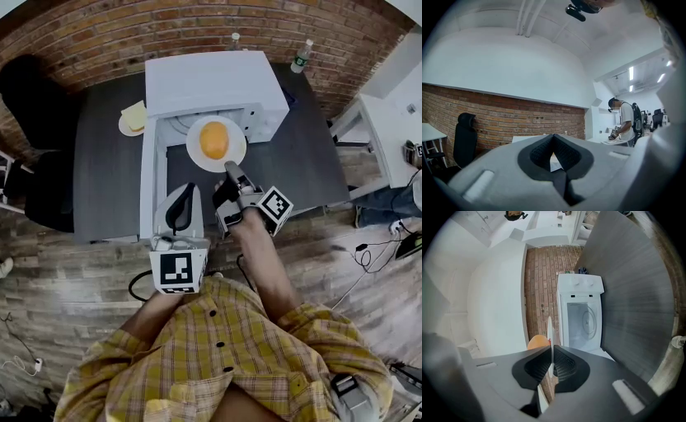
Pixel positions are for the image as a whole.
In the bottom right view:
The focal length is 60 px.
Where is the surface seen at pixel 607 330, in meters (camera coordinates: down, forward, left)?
(0.088, 0.286, -0.309)

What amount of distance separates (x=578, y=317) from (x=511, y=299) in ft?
2.59

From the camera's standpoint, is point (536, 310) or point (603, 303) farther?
point (536, 310)

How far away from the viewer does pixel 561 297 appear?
31.2cm

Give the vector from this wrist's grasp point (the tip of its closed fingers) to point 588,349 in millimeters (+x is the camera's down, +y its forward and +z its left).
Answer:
(165, 236, -227)

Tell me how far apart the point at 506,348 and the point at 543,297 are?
91.4 cm

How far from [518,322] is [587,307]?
735mm

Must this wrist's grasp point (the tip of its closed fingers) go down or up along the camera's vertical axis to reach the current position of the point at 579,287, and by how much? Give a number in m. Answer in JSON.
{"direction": "up", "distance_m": 0.188}

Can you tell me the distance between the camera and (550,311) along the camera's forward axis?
2.676 ft

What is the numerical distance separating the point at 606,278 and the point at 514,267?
102.1 centimetres

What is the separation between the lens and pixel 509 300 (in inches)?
26.61

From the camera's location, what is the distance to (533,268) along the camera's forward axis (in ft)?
2.57

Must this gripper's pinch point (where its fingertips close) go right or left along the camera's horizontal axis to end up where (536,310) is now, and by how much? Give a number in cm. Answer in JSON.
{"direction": "left", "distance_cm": 21.9}

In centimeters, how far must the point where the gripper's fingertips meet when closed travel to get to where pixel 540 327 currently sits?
75.2

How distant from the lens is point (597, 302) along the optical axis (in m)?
0.32

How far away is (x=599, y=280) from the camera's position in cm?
27.0

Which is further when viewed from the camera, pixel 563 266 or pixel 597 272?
pixel 563 266

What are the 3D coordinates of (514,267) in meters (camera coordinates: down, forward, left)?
(-0.647, 0.646, 0.534)

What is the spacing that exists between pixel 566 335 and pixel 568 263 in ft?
3.30

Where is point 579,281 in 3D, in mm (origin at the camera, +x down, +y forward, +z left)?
(-165, 270, -127)

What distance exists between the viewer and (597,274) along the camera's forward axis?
1.001 feet

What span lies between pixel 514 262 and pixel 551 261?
0.55m

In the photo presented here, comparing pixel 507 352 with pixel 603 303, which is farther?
pixel 507 352

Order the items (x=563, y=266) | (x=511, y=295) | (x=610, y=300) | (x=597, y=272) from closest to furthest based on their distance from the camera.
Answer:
1. (x=610, y=300)
2. (x=597, y=272)
3. (x=511, y=295)
4. (x=563, y=266)

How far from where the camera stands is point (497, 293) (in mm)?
670

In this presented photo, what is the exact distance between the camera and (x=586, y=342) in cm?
41.8

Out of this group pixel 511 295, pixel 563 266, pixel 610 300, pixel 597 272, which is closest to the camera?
pixel 610 300
